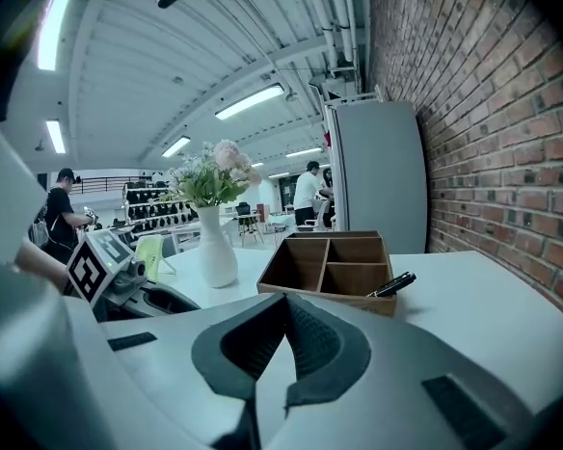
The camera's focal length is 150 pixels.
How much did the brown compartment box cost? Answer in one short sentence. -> I can't tell its price from the photo.
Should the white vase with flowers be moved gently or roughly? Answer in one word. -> Gently
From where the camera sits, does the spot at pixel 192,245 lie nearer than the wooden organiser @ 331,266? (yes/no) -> No
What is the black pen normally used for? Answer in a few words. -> Writing or drawing
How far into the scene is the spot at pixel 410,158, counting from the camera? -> 2.0 ft
